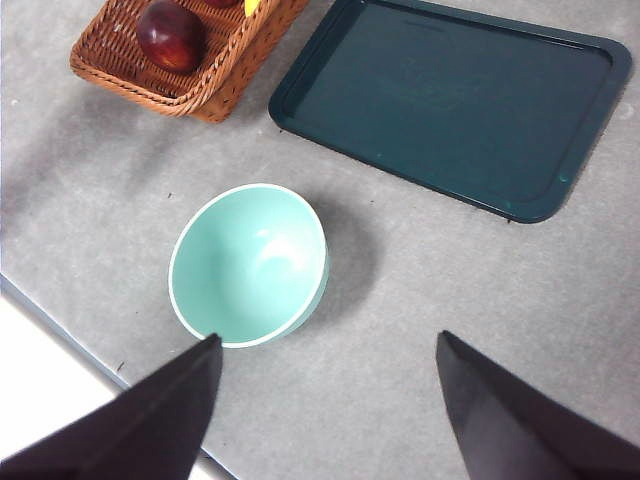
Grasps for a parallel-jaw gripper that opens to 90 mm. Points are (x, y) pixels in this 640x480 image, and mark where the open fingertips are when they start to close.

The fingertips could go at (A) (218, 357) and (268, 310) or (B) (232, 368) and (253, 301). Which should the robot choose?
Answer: B

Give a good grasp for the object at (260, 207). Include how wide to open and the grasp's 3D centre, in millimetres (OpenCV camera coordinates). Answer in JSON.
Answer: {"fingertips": [[274, 238], [305, 192]], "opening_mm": 44, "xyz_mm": [-30, -18, 353]}

